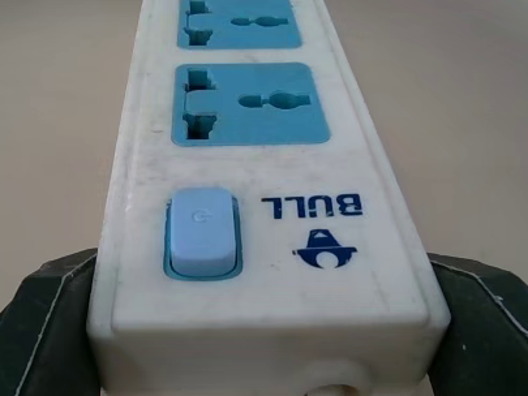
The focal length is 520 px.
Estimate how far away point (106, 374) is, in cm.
8.1
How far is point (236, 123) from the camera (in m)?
0.108
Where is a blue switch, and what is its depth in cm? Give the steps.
Position in the image: (201, 237)
Edge pixels: (168, 233), (236, 233)
Span in the image = 236 - 168 = 68 px
Real span ~ 1.1 cm
Distance = focal length * real span / span in the image = 520 * 1.1 / 68 = 8.4 cm
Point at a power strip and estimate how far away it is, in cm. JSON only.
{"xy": [265, 276], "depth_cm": 8.1}
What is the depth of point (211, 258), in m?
0.080
